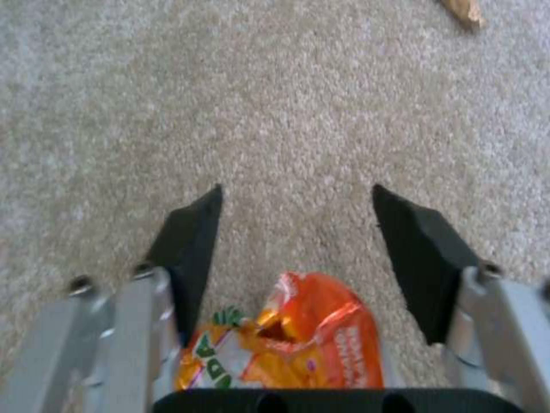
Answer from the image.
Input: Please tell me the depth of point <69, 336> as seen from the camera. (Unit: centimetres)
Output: 6 centimetres
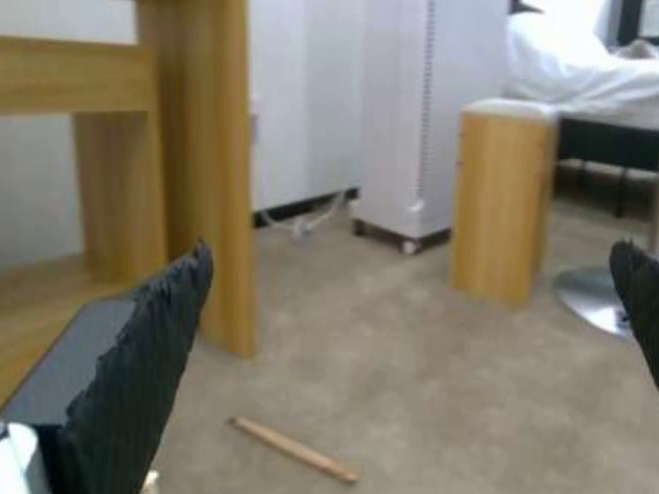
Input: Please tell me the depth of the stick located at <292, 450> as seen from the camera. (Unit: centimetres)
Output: 80 centimetres
